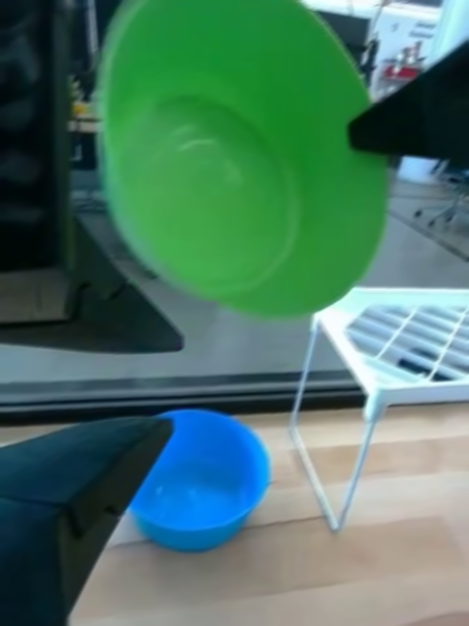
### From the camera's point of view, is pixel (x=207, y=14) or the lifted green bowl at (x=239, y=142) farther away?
Of the lifted green bowl at (x=239, y=142) and pixel (x=207, y=14), the camera is farther from the lifted green bowl at (x=239, y=142).

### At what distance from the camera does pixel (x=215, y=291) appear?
Pixel (x=215, y=291) has a depth from the camera of 174 mm.

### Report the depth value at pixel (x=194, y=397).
The camera's distance to pixel (x=194, y=397) comes out to 432 mm.

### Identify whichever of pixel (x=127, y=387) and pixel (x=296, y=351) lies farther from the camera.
Measured from the camera, the farther of pixel (x=127, y=387) and pixel (x=296, y=351) is pixel (x=296, y=351).

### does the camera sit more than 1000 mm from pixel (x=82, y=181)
yes

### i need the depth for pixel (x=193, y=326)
Looking through the camera, pixel (x=193, y=326) is about 2239 mm away.

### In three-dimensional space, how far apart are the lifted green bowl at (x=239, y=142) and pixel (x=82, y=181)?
Measured point to point, the lifted green bowl at (x=239, y=142) and pixel (x=82, y=181) are 2837 mm apart.

